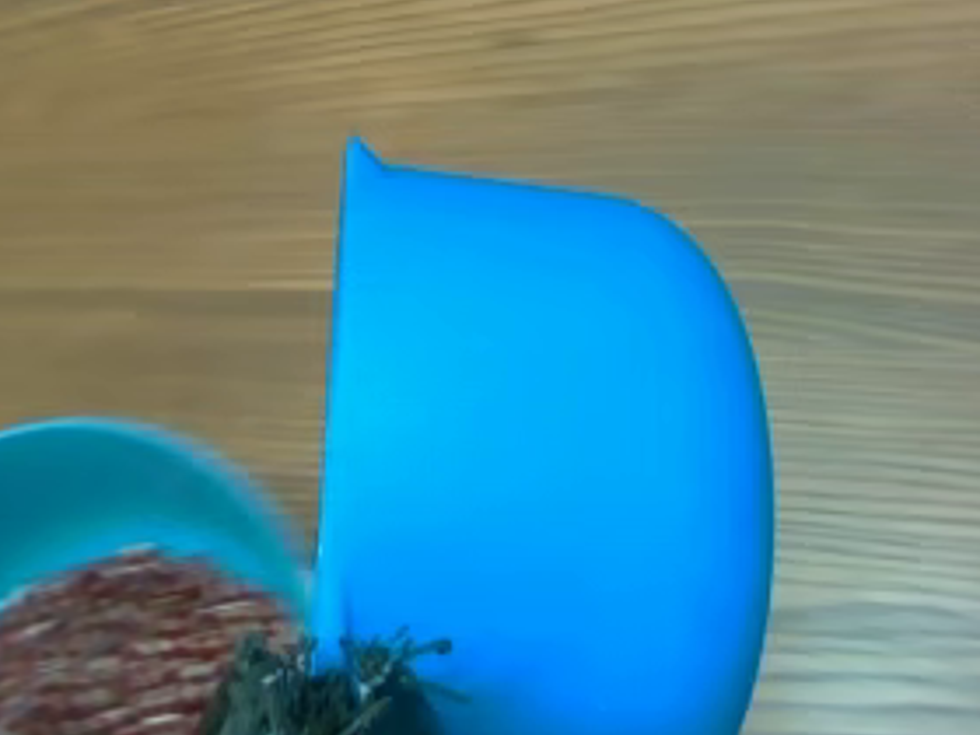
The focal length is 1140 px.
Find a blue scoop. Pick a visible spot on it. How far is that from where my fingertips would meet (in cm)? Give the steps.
Where the fingertips would meet: pixel (347, 716), depth ~ 9.5 cm
Blue scoop: pixel (551, 460), depth ~ 10.5 cm
Ahead = object depth - fingertip depth = 10.5 - 9.5 = 1.0 cm
Right of the fingertips ~ 1.9 cm
Down from the fingertips ~ -2.0 cm
Total distance = sqrt(ahead**2 + right**2 + down**2) = sqrt(1.0**2 + 1.9**2 + (-2.0)**2) = 2.9 cm
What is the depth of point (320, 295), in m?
0.418
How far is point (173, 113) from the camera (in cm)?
48.2
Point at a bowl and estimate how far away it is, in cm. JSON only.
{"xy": [68, 491], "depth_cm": 32.2}
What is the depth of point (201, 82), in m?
0.485
